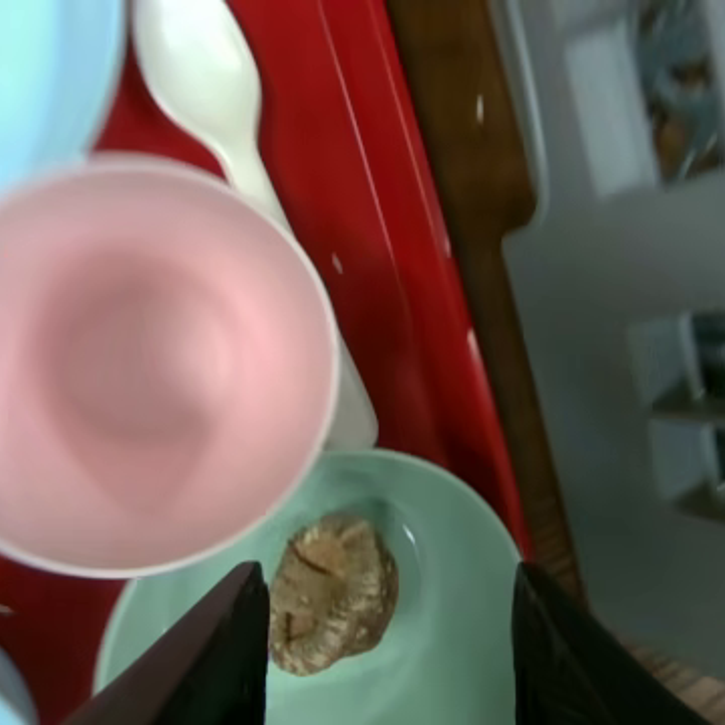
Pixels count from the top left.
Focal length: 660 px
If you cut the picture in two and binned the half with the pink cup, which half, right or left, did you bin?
Left
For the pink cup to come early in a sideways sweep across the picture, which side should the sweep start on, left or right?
Left
